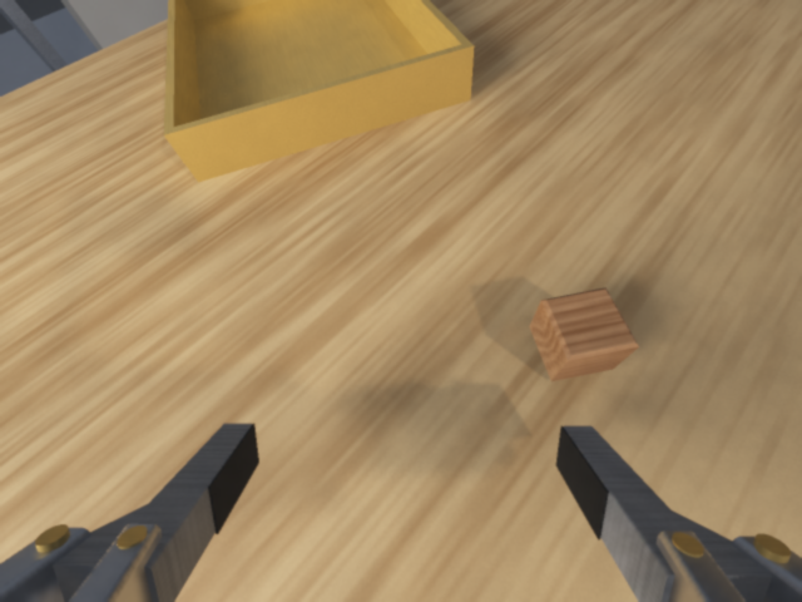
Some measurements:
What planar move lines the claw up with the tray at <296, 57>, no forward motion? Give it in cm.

8.6 cm left and 17.8 cm up

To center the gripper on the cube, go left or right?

right

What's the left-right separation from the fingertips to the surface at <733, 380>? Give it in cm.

11.6 cm right

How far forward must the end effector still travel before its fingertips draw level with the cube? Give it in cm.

1.9 cm

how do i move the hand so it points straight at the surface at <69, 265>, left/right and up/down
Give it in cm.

17.9 cm left and 3.8 cm up

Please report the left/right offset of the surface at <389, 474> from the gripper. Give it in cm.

0.6 cm left

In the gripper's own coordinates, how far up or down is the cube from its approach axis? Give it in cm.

2.8 cm up

